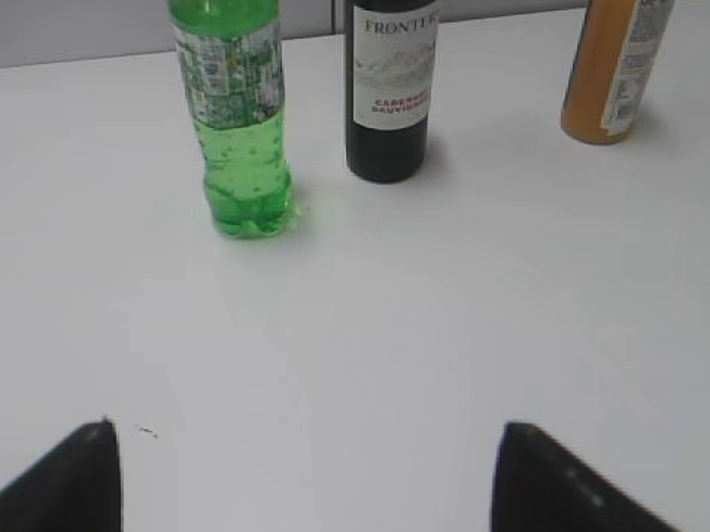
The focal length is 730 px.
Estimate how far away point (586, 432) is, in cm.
39.5
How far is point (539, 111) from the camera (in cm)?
60.1
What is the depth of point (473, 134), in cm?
58.2
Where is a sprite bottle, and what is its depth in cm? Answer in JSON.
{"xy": [234, 112], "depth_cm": 43.0}
